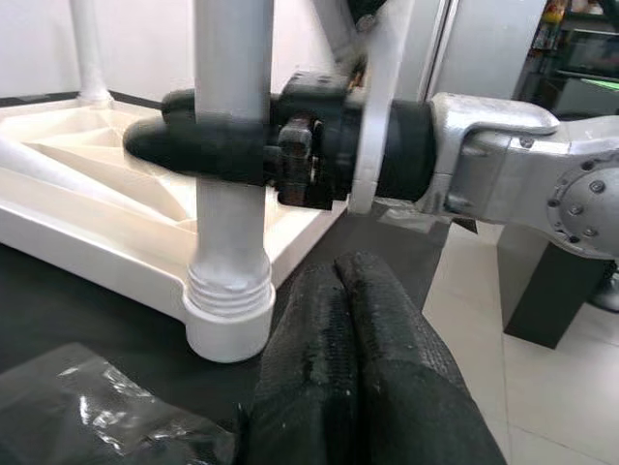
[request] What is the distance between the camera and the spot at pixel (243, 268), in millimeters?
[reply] Approximately 232 mm.
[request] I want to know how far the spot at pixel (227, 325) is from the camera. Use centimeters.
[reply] Looks like 23.5 cm.
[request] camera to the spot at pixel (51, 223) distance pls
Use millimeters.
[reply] Around 298 mm.
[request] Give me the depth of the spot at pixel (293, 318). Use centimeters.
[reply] Somewhere near 6.8 cm.
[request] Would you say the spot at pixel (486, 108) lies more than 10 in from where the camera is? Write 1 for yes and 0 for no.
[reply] 0
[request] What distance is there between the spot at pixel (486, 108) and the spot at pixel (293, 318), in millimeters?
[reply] Roughly 146 mm in a straight line.
